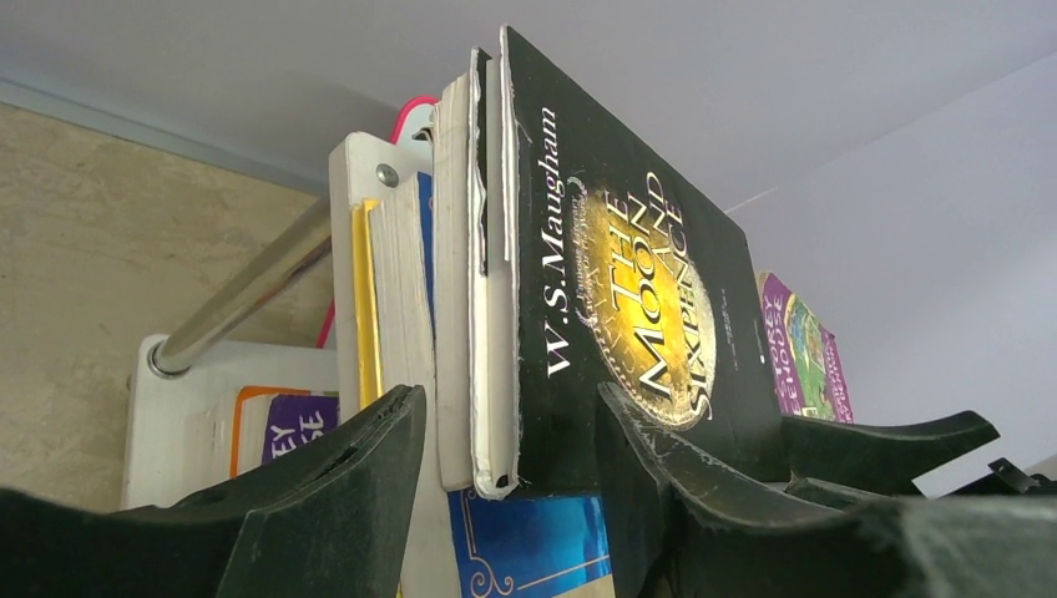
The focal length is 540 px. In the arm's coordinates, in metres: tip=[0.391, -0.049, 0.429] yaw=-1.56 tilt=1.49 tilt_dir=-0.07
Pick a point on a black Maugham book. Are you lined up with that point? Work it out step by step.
Black Maugham book: pixel (636, 283)
Going straight down, the gripper lands at: (508, 394)
Error right in the picture ~ 0.046 m
Error up in the picture ~ 0.056 m
Picture right, in the arm's axes = (cos(yaw), sin(yaw)) = (cos(-1.56), sin(-1.56)) = (0.011, -1.000)
Picture up, in the arm's axes = (-sin(yaw), cos(yaw)) = (1.000, 0.011)
Move = error right * picture right + error up * picture up = 0.046 * (0.011, -1.000) + 0.056 * (1.000, 0.011) = (0.057, -0.045) m
New position = tip + move = (0.391, -0.049) + (0.057, -0.045) = (0.448, -0.094) m
Length of the move = sqrt(0.057**2 + (-0.045)**2) = 0.073 m
Lined up (within 0.02 m)? 0.073 >= 0.02, so no
